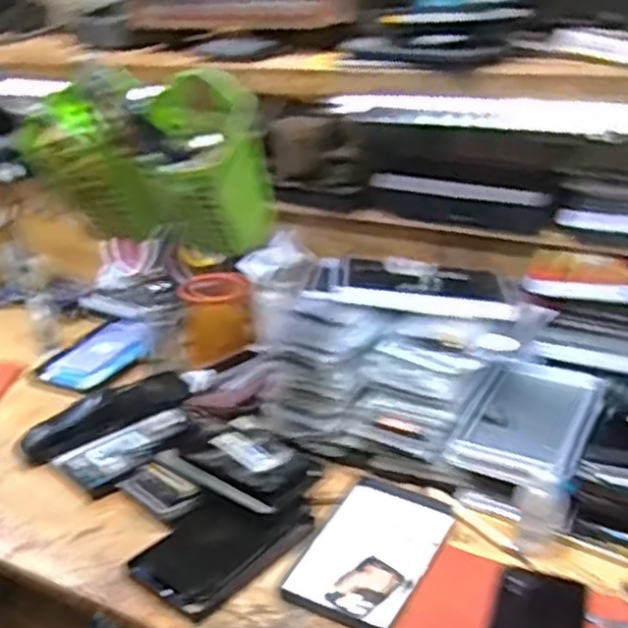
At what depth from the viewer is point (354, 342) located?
0.77 metres

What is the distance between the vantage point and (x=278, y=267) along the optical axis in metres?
1.00

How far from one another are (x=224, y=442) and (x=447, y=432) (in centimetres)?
22.3

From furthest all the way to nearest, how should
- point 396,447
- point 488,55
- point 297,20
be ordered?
point 396,447, point 297,20, point 488,55

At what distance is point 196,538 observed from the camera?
66.6cm

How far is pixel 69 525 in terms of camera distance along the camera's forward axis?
27.81 inches

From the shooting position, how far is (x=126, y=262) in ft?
3.83

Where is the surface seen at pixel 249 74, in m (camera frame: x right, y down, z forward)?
(-0.054, -0.174, 0.618)

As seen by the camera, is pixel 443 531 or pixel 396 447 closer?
pixel 443 531

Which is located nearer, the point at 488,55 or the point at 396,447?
the point at 488,55

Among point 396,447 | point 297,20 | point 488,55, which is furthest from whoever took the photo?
point 396,447

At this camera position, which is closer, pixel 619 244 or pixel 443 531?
pixel 443 531

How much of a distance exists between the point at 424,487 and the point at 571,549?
0.489 feet

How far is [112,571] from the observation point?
0.64m

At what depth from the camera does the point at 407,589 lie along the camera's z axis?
0.62 meters

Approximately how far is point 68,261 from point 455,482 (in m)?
0.86

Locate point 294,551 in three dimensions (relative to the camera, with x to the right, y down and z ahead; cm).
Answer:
(-1.7, 22.1, 66.2)

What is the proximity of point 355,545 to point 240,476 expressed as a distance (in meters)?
0.13

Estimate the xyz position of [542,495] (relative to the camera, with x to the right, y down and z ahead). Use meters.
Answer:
(0.202, 0.165, 0.668)

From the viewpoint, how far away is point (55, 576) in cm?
65.0

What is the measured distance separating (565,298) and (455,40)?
329mm

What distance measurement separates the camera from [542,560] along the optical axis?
664mm

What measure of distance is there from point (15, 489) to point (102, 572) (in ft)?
0.56
